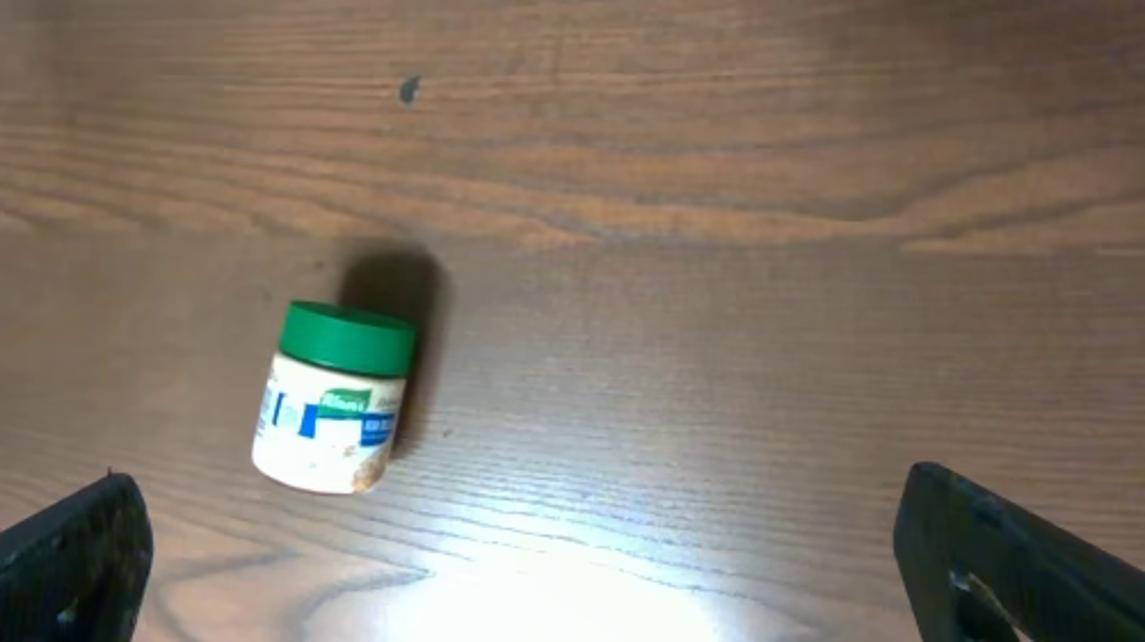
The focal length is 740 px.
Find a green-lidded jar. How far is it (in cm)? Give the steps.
Location: (346, 348)
Edge pixels: (311, 490), (354, 308)
Apparent size = √((354 - 311)² + (490 - 308)²) = 187 px
Actual size ≈ 8.9 cm
Depth = focal length × actual size / apparent size = 740 × 8.9 / 187 = 35.2 cm
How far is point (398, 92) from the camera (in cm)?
41.9
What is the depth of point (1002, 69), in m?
0.336
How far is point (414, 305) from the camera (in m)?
0.408
